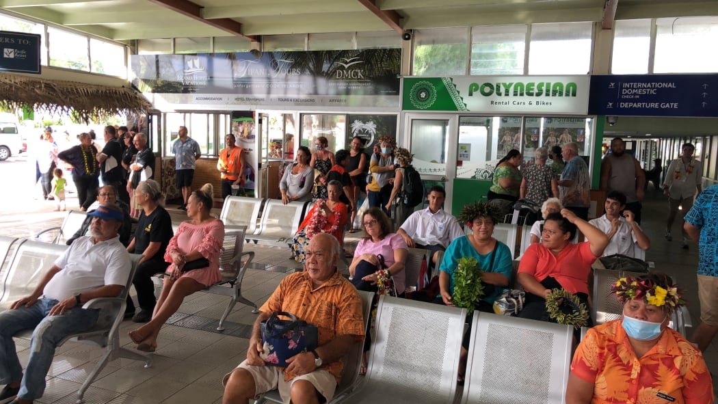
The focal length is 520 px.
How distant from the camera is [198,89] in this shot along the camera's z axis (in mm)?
13109

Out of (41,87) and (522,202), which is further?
(41,87)

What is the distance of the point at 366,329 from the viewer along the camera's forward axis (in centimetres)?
319

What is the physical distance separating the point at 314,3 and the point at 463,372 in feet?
29.4

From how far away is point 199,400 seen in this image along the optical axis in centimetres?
366

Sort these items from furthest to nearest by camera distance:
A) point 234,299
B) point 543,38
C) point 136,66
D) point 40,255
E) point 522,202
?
1. point 136,66
2. point 543,38
3. point 522,202
4. point 234,299
5. point 40,255

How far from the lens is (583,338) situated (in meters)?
2.48

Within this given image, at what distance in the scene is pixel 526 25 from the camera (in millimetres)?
10695

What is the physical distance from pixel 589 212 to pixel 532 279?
6745 mm

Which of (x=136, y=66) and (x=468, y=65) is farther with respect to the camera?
(x=136, y=66)

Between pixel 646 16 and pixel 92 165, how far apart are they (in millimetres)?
11300

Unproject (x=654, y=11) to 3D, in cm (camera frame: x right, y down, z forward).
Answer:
(563, -362, 991)

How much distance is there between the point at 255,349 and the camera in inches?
117

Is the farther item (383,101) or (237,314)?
(383,101)

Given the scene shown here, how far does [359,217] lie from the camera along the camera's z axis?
1105 cm

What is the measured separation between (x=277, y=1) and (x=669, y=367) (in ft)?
32.7

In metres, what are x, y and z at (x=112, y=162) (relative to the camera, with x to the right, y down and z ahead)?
(-5.01, -0.81, 10.58)

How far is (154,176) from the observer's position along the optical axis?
1341 cm

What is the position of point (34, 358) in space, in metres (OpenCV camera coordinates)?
(-2.05, 0.99, 3.29)

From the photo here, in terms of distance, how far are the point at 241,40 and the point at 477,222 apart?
10.8 meters

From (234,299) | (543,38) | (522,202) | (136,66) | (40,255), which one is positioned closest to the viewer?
(40,255)

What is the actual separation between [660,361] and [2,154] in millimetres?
30740

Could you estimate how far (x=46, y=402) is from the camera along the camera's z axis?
11.7 feet
